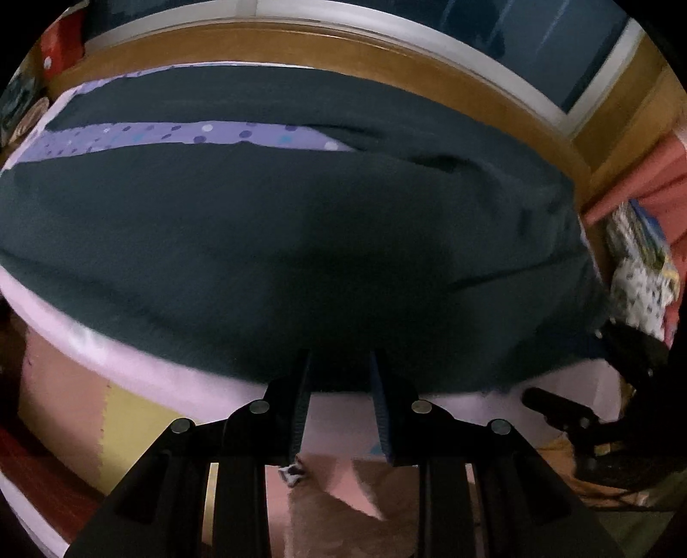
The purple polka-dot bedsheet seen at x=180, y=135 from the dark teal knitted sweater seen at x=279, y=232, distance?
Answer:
Approximately 17.0 cm
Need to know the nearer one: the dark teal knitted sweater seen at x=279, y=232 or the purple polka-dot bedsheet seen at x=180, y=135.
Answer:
The dark teal knitted sweater
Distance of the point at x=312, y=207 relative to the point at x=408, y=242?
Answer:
Approximately 6.9 cm
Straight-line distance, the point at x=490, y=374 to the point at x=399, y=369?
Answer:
Approximately 7.2 cm
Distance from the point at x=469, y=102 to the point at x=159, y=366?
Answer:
Approximately 44.1 cm
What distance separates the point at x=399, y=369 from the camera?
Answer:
Approximately 14.1 cm
